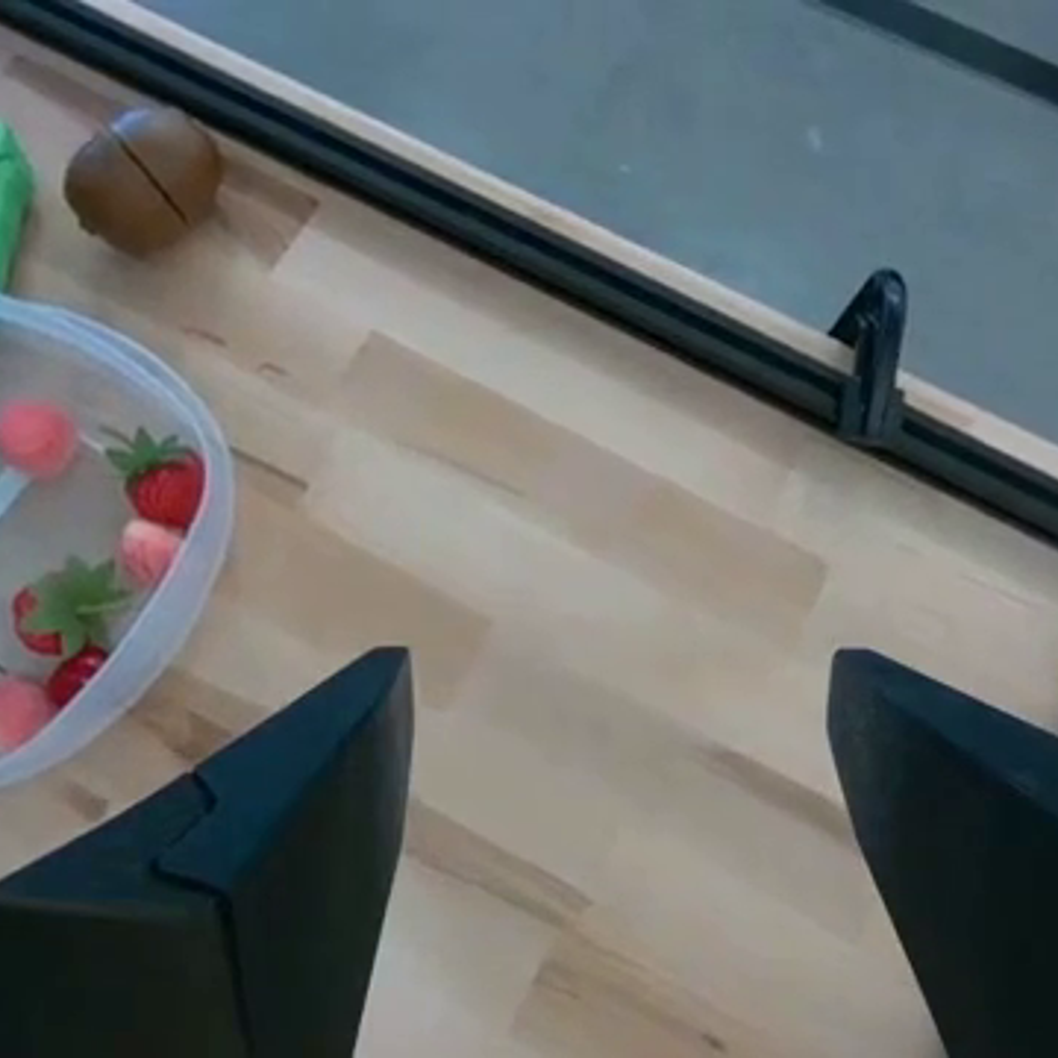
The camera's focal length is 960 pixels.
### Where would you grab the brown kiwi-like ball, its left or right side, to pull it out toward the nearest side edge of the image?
left

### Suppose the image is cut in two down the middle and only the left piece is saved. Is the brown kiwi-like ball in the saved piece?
yes

